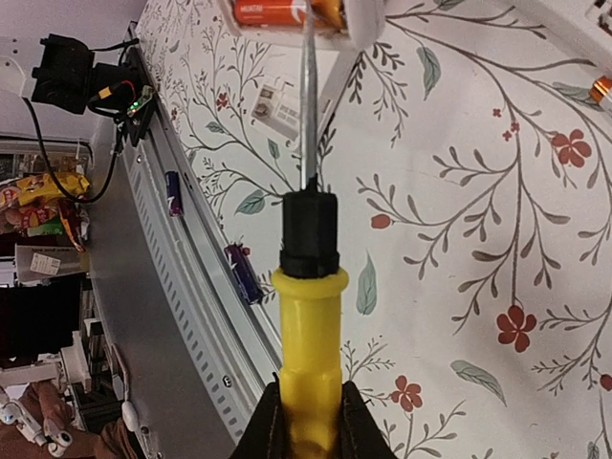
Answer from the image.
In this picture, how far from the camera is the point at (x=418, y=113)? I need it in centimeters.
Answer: about 13.5 centimetres
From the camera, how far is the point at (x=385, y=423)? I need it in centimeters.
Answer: about 14.8 centimetres
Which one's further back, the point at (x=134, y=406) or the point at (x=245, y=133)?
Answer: the point at (x=134, y=406)
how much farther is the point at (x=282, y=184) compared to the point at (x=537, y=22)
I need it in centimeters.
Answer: about 10.2 centimetres
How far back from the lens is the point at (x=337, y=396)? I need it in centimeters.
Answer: about 7.7 centimetres
